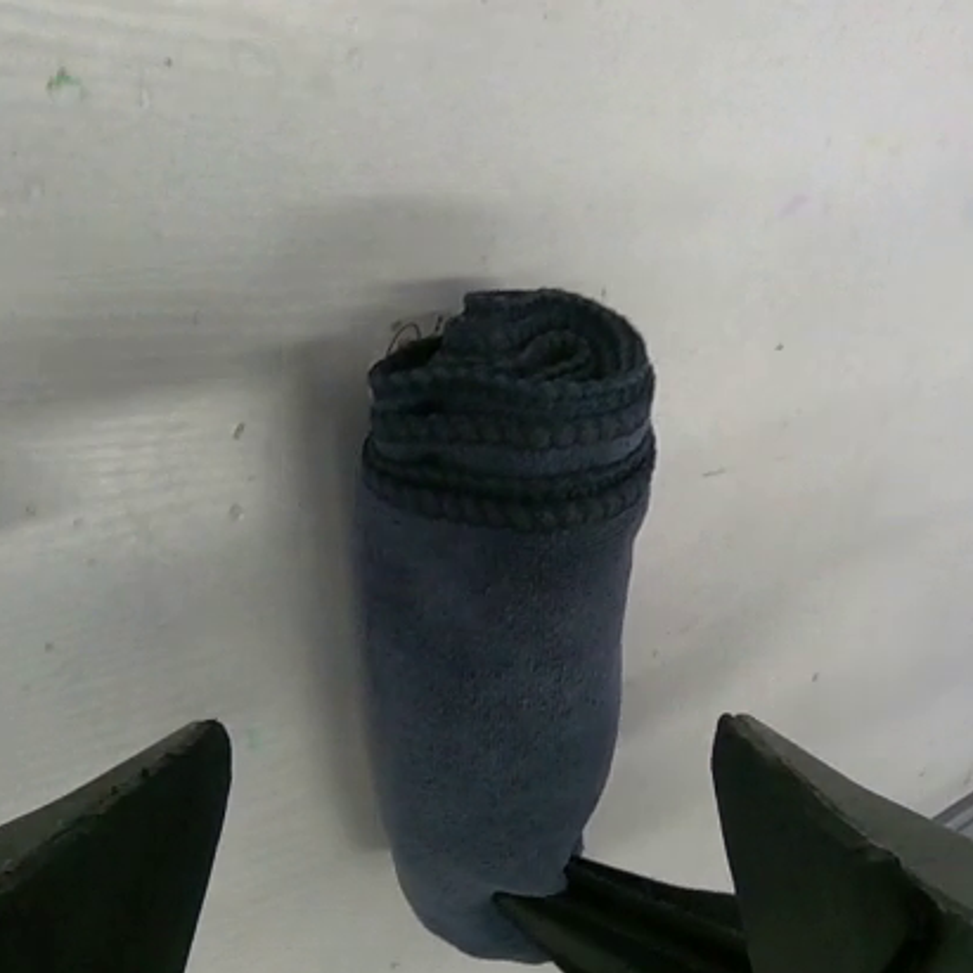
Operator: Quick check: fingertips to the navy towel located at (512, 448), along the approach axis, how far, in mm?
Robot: 48 mm.
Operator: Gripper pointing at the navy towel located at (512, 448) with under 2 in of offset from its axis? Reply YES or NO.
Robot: YES.
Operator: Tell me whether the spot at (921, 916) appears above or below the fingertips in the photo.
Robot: Below.
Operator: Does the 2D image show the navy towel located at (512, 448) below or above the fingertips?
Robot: Above.
